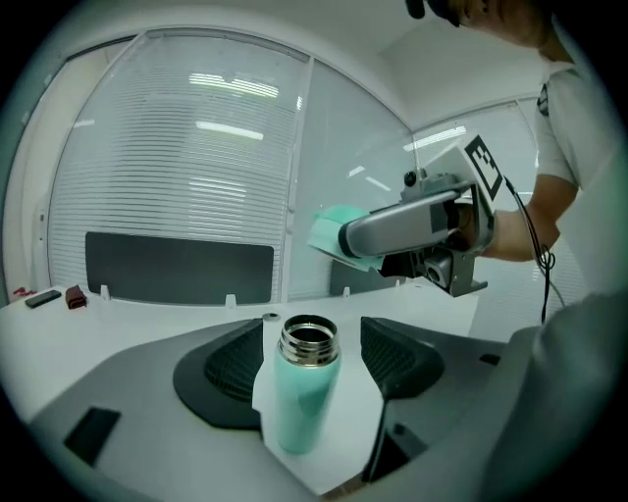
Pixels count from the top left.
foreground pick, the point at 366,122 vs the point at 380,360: point at 380,360
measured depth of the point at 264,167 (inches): 22.7
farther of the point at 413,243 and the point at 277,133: point at 277,133
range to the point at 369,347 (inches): 3.1
